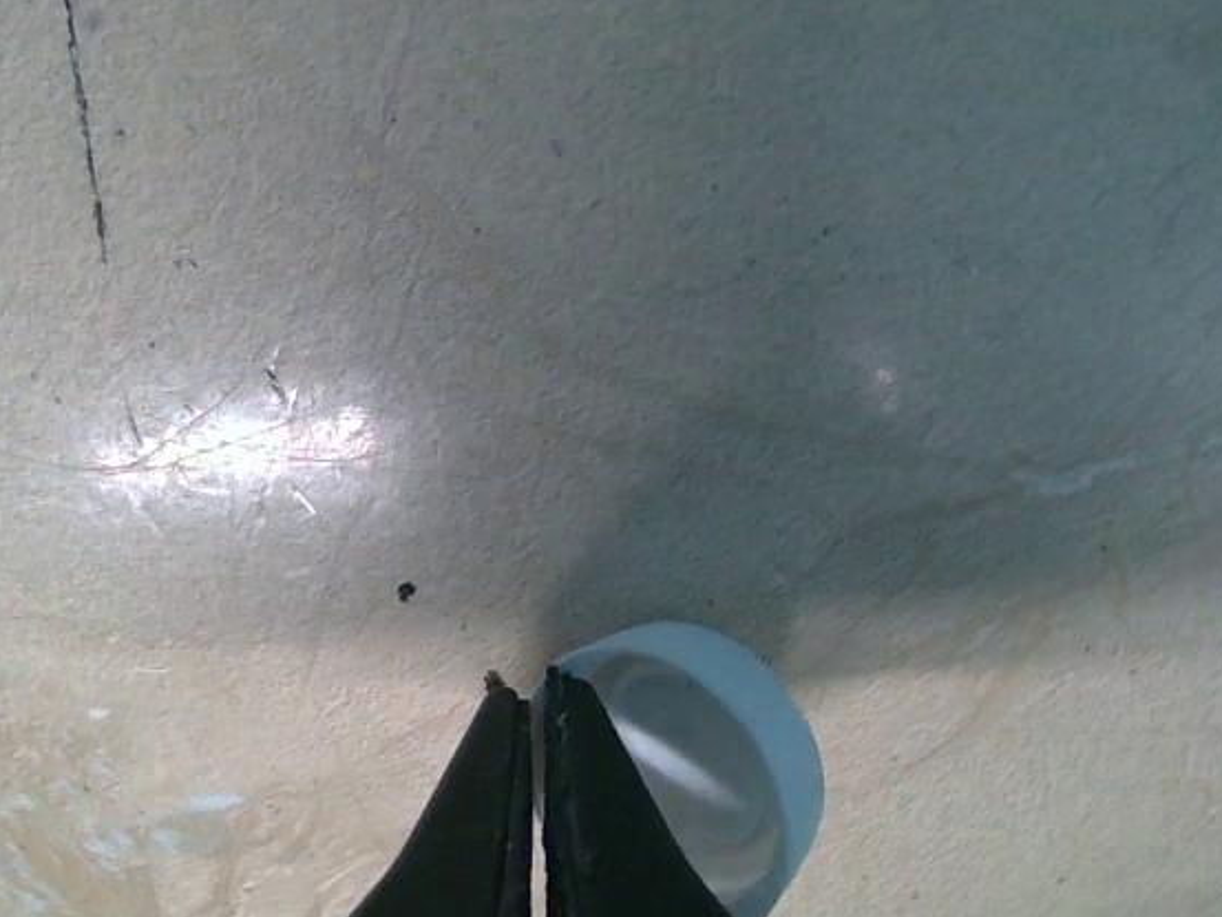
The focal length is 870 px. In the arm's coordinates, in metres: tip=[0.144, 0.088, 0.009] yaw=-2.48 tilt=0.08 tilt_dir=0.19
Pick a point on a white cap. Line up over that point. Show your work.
White cap: at (703, 783)
Spot straight below the gripper: (545, 677)
Gap right in the picture ≈ 0.019 m
Gap up in the picture ≈ -0.010 m
Picture right, in the arm's axes = (cos(yaw), sin(yaw)) = (cos(-2.48), sin(-2.48)) = (-0.789, -0.614)
Picture up, in the arm's axes = (-sin(yaw), cos(yaw)) = (0.614, -0.789)
Move = gap right × picture right + gap up × picture up = 0.019 × (-0.789, -0.614) + (-0.010) × (0.614, -0.789) = (-0.021, -0.004) m
New position = tip + move = (0.144, 0.088) + (-0.021, -0.004) = (0.123, 0.084) m
Distance to move = √((-0.021)² + (-0.004)²) = 0.021 m
Lined up before moving (within 0.02 m)? 0.021 ≥ 0.02, so no
